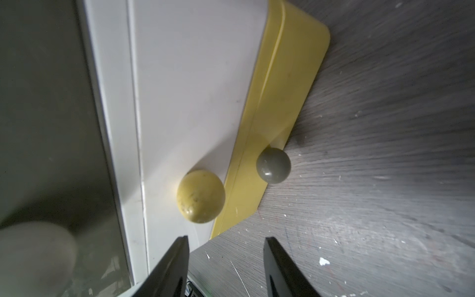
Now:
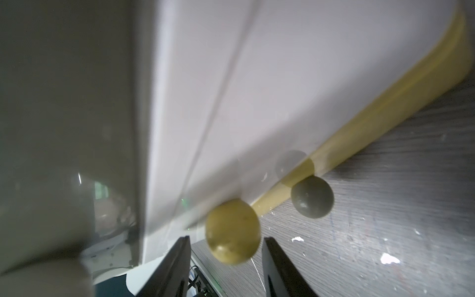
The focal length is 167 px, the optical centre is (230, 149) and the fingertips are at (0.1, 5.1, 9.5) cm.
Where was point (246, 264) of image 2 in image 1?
[231, 274]
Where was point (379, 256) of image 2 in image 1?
[318, 260]
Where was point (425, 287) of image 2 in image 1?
[344, 280]
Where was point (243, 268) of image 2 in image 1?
[230, 278]
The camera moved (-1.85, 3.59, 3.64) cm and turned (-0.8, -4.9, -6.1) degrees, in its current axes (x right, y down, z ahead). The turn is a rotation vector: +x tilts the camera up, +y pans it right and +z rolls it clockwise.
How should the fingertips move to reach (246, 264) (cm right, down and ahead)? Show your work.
In image 1: (231, 274)
Lens distortion: small, but non-square pixels can throw off triangulation
Depth ≈ 27.0 cm
Right of the camera ≈ 2.6 cm
Down from the camera ≈ 17.3 cm
From the fingertips = (right, down, depth) - fingertips = (2.6, 17.3, 27.0) - (0.1, 5.1, 9.5) = (2.5, 12.2, 17.5) cm
Between the fingers? no
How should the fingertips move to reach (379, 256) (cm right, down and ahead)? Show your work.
In image 1: (318, 260)
Lens distortion: small
Corrected for the turn = (318, 260) rotated by (0.8, 4.9, 6.1) degrees = (323, 272)
Shift in x = 323 - 379 = -56 px
Pixels from centre = 323 - 230 = 93 px
Depth = (focal length × move right - pixels from centre × move ahead) / shift = (167 × (-1.85) - 93 × 3.64) / (-56) = (-308.95 - 338.52) / (-56) = -647.47 / (-56) = 11.6 cm
Right of the camera ≈ 10.5 cm
Down from the camera ≈ 7.0 cm
From the fingertips = (right, down, depth) - fingertips = (10.5, 7.0, 11.6) - (0.1, 5.1, 9.5) = (10.4, 1.9, 2.1) cm
Between the fingers? no
